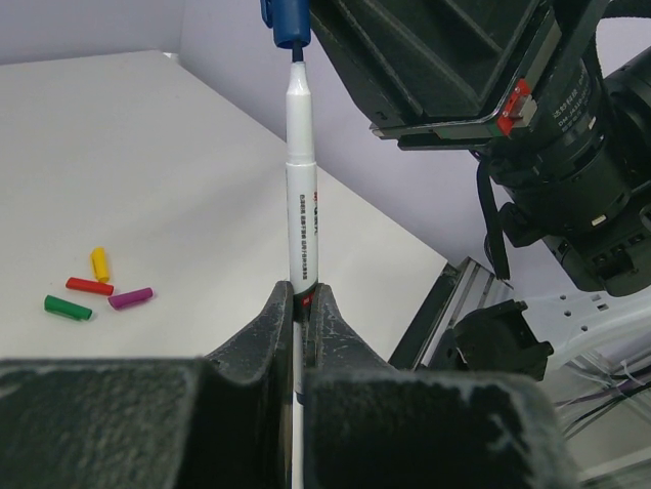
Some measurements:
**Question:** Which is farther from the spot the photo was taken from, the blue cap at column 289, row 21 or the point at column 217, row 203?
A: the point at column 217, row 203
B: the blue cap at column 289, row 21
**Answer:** A

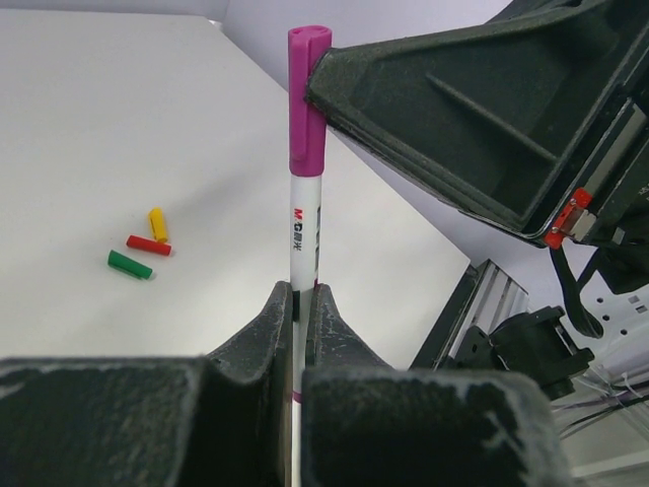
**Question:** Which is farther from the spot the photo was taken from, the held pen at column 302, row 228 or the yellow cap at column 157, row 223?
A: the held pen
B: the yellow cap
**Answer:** B

